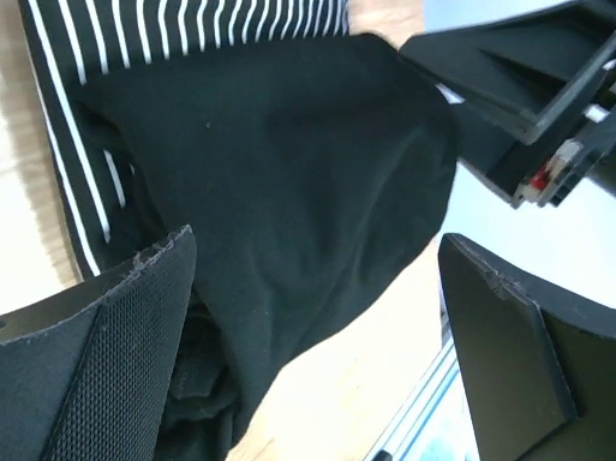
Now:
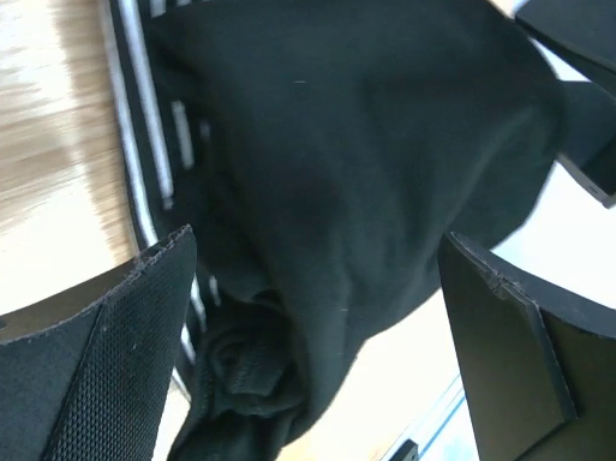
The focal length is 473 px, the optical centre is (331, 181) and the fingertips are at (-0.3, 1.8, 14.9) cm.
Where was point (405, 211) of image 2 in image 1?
[313, 225]
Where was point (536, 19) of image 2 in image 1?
[416, 55]
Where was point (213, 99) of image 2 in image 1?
[133, 146]
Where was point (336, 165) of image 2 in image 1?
[246, 190]
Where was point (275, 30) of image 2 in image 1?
[184, 85]
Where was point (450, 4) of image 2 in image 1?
[347, 47]
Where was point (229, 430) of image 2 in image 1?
[182, 436]
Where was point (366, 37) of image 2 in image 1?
[267, 82]
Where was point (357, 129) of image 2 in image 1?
[264, 159]
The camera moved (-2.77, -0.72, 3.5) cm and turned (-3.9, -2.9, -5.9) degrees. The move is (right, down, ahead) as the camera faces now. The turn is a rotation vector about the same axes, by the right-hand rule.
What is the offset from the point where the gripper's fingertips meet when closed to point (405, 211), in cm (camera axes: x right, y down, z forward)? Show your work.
In image 1: (313, 225)
Lens distortion: small
With the camera's turn undone = (313, 225) rotated by (3.9, 2.9, 5.9) degrees = (334, 192)
Parallax in x = 334 - 405 = -71 px
Pixels from centre = 334 - 331 = 3 px
Depth = (focal length * move right - pixels from centre * move ahead) / parallax = (473 * (-2.77) - 3 * 3.5) / (-71) = (-1310.21 - 10.5) / (-71) = -1320.71 / (-71) = 18.6 cm
Right of the camera = (x - centre x) * depth / focal length = (405 - 331) * 18.6 / 473 = 2.9 cm
Down from the camera = (y - centre y) * depth / focal length = (211 - 181) * 18.6 / 473 = 1.2 cm
Offset = (right, down, depth) - fingertips = (2.9, 1.2, 18.6) - (-0.3, 1.8, 14.9) = (3.2, -0.6, 3.7) cm
Is that point where the fingertips would close? no
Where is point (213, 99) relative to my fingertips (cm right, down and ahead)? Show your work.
In image 1: (133, 146)
Lens distortion: small
With the camera's turn undone = (133, 146) rotated by (3.9, 2.9, 5.9) degrees = (165, 96)
Parallax in x = 165 - 213 = -48 px
Pixels from centre = 165 - 331 = -166 px
Depth = (focal length * move right - pixels from centre * move ahead) / parallax = (473 * (-2.77) - (-166) * 3.5) / (-48) = (-1310.21 - (-581)) / (-48) = -729.21 / (-48) = 15.2 cm
Right of the camera = (x - centre x) * depth / focal length = (213 - 331) * 15.2 / 473 = -3.8 cm
Down from the camera = (y - centre y) * depth / focal length = (99 - 181) * 15.2 / 473 = -2.6 cm
Offset = (right, down, depth) - fingertips = (-3.8, -2.6, 15.2) - (-0.3, 1.8, 14.9) = (-3.5, -4.4, 0.3) cm
Is that point where the fingertips would close? no
